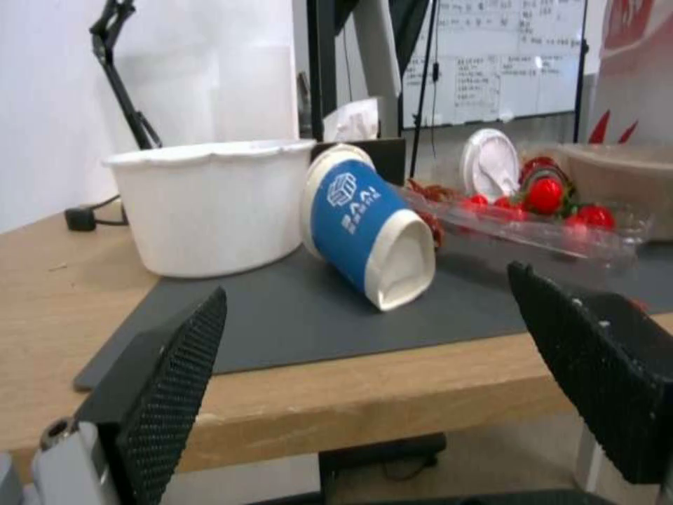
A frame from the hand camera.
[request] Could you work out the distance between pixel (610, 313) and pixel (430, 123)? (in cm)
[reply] About 267.8 cm.
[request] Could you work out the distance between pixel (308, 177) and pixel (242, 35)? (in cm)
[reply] About 52.3 cm.
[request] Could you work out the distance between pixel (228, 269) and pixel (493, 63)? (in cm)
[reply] About 277.9 cm.
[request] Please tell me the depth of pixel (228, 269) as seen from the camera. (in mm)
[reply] About 324 mm.
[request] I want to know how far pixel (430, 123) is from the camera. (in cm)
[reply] About 256.7 cm.
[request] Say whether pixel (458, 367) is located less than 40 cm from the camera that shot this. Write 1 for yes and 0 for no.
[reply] 1
